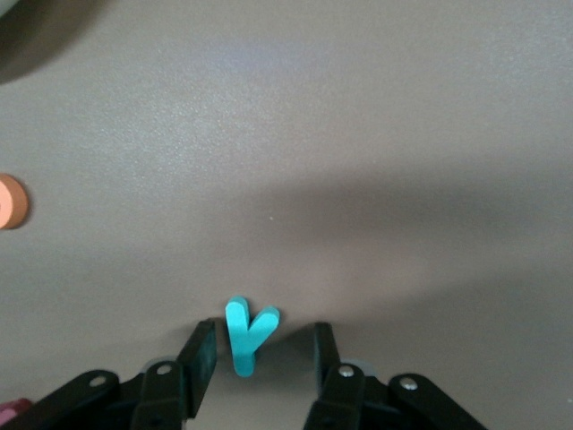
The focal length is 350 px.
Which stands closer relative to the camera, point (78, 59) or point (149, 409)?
point (149, 409)

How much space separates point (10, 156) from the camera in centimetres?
15.4

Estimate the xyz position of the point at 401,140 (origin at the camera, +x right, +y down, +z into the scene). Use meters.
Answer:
(0.046, -0.031, 0.142)

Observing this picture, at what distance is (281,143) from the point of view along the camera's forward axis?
0.477 ft

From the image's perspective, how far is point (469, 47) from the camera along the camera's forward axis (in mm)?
136

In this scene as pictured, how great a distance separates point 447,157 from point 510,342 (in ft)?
0.28

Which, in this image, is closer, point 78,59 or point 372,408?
point 372,408

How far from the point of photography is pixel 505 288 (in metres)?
0.15

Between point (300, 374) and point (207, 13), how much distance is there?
0.16m

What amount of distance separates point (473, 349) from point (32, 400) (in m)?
0.21

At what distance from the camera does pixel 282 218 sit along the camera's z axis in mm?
150

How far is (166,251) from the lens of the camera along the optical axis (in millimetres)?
155

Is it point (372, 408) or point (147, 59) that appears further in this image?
point (147, 59)

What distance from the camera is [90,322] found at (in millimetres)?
162

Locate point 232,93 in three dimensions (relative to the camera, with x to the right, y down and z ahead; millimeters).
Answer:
(-23, -51, 144)

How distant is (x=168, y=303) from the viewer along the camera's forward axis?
0.16m

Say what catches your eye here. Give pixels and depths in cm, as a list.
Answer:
- desk [358,134]: 14.3 cm

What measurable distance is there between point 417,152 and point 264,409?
5.34 inches
